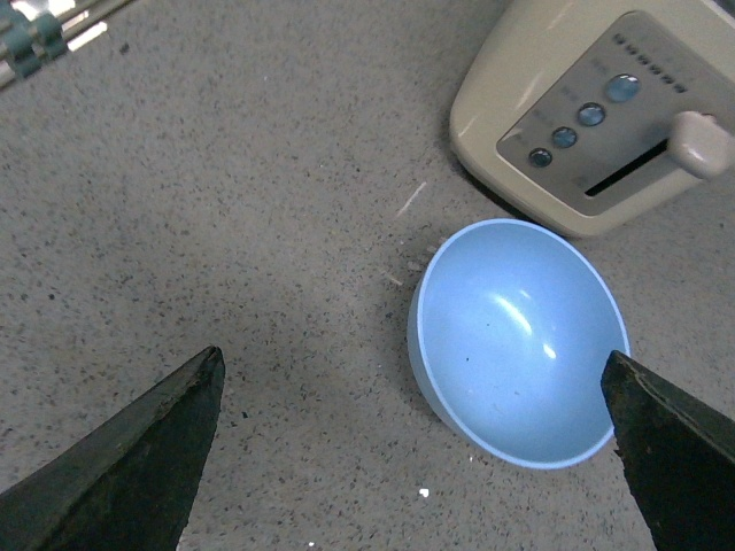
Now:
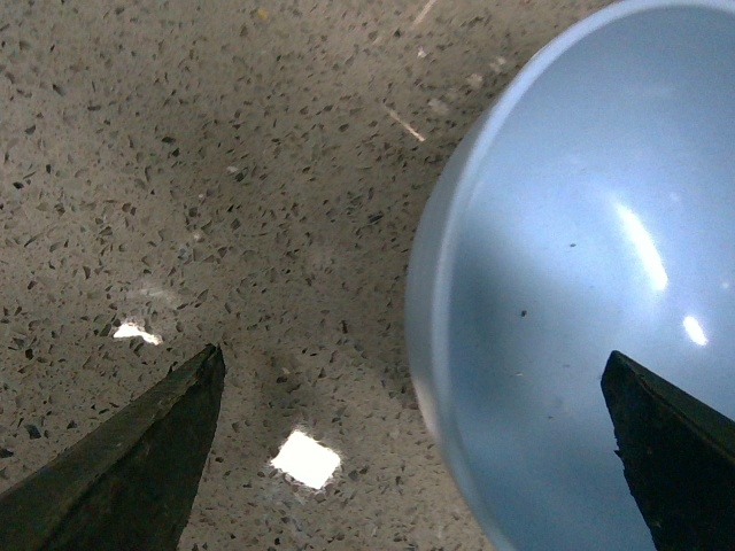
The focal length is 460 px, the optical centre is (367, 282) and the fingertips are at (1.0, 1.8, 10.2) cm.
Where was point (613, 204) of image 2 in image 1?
[500, 301]
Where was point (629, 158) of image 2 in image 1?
[500, 280]
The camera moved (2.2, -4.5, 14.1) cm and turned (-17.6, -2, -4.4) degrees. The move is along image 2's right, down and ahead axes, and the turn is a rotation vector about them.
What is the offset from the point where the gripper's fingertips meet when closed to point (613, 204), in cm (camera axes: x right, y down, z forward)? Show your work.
In image 1: (500, 301)
Lens distortion: small
Corrected for the turn = (500, 301) rotated by (17.6, 2, 4.4) degrees = (526, 168)
Parallax in x = 526 − 613 = -87 px
Pixels from centre = 526 − 367 = 159 px
Depth = (focal length × move right − pixels from centre × move ahead) ÷ parallax = (460 × 2.2 − 159 × 14.1) ÷ (-87) = (1012 − 2241.9) ÷ (-87) = -1229.9 ÷ (-87) = 14.1 cm
Right of the camera = (x − centre x) × depth ÷ focal length = (613 − 367) × 14.1 ÷ 460 = 7.5 cm
Down from the camera = (y − centre y) × depth ÷ focal length = (204 − 282) × 14.1 ÷ 460 = -2.4 cm
From the fingertips = (right, down, depth) − fingertips = (7.5, -2.4, 14.1) − (1.0, 1.8, 10.2) = (6.5, -4.2, 3.9) cm
Between the fingers? no
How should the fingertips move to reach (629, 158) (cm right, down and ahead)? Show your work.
In image 1: (500, 280)
Lens distortion: small
Corrected for the turn = (500, 280) rotated by (17.6, 2, 4.4) degrees = (530, 145)
Parallax in x = 530 − 629 = -99 px
Pixels from centre = 530 − 367 = 163 px
Depth = (focal length × move right − pixels from centre × move ahead) ÷ parallax = (460 × 2.2 − 163 × 14.1) ÷ (-99) = (1012 − 2298.3) ÷ (-99) = -1286.3 ÷ (-99) = 13.0 cm
Right of the camera = (x − centre x) × depth ÷ focal length = (629 − 367) × 13.0 ÷ 460 = 7.4 cm
Down from the camera = (y − centre y) × depth ÷ focal length = (158 − 282) × 13.0 ÷ 460 = -3.5 cm
From the fingertips = (right, down, depth) − fingertips = (7.4, -3.5, 13.0) − (1.0, 1.8, 10.2) = (6.4, -5.3, 2.8) cm
Between the fingers? no
